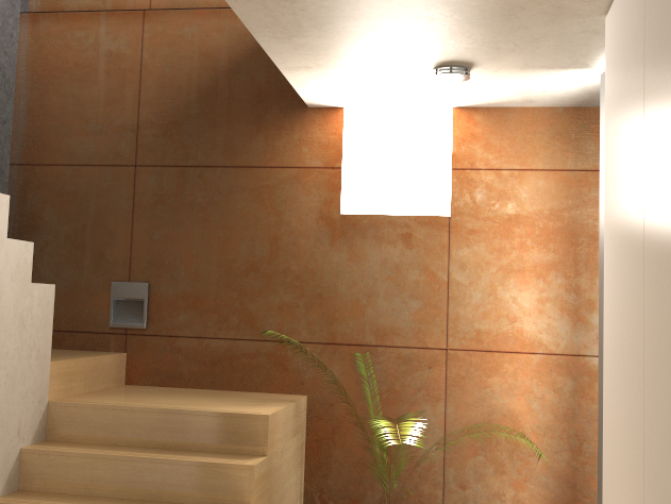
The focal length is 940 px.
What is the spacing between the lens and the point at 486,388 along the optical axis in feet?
16.6

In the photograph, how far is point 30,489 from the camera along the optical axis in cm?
407

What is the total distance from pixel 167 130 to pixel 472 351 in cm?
212

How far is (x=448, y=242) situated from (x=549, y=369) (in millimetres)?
840

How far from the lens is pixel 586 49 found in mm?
3980

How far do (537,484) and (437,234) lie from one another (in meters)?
1.39

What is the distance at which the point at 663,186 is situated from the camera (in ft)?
7.93

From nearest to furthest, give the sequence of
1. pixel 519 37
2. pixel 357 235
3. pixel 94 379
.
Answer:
pixel 519 37, pixel 94 379, pixel 357 235

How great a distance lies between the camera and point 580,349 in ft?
16.4

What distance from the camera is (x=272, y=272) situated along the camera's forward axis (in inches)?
207

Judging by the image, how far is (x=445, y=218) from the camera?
16.9 feet

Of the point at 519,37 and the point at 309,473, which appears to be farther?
the point at 309,473

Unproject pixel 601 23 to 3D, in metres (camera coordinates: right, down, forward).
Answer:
(1.01, -0.87, 3.62)

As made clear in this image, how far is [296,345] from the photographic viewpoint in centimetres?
521

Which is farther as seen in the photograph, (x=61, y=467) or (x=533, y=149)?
(x=533, y=149)

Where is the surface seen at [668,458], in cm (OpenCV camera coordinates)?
(79, 49, 231)

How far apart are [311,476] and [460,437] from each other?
0.83m

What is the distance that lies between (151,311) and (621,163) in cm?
306

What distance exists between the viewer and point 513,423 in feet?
16.5

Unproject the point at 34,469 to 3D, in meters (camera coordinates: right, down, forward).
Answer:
(-1.31, 0.94, 4.07)

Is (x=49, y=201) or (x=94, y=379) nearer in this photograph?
(x=94, y=379)

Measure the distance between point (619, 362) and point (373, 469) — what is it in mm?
2305

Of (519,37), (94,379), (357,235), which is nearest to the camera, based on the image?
(519,37)
